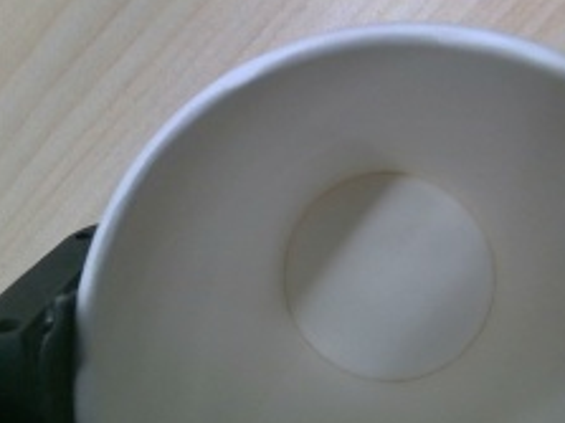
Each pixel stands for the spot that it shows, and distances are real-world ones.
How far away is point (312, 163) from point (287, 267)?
0.045 metres

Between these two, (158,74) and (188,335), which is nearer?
(188,335)

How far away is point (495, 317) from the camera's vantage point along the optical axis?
0.409 ft

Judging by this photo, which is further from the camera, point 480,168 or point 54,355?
point 480,168

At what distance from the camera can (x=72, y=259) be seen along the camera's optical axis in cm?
8.1

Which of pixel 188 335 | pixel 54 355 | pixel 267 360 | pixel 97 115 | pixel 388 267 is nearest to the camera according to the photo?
pixel 54 355

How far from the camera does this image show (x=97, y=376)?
0.074m

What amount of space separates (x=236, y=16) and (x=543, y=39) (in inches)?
3.34

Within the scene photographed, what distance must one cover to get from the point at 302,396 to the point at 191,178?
0.062 metres

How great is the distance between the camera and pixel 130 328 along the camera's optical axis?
0.080 m

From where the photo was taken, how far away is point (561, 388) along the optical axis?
0.089m

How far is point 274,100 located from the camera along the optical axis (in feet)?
0.245

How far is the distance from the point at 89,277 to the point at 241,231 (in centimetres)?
3.6

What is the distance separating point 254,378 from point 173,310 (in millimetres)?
28

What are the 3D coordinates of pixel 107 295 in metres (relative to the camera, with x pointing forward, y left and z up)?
(0.075, 0.023, -0.011)

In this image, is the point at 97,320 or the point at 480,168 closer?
the point at 97,320

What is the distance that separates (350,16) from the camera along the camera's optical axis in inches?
6.02

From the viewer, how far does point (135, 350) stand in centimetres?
8.1

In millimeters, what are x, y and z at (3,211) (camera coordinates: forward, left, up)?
(172, 85, 0)

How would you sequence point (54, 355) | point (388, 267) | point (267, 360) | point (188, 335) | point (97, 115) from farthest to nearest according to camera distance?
point (97, 115), point (388, 267), point (267, 360), point (188, 335), point (54, 355)

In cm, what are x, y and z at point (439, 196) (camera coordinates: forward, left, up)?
(13.9, -4.0, 0.4)

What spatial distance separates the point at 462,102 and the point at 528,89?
1.2 cm

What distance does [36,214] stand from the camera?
170 millimetres
